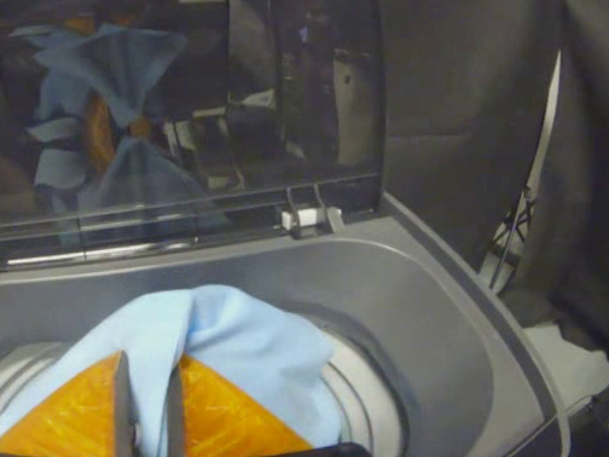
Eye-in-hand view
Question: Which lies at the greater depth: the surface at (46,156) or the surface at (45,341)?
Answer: The surface at (45,341).

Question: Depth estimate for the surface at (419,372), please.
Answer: 22.8 centimeters.

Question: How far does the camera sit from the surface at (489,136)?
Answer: 61.5 centimeters.

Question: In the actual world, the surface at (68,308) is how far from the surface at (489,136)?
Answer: 66.5 centimeters.

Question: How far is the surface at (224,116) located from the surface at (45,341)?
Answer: 21.6 centimeters.

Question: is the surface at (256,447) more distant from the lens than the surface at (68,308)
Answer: No.

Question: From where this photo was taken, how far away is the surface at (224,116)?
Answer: 22.4 centimeters.

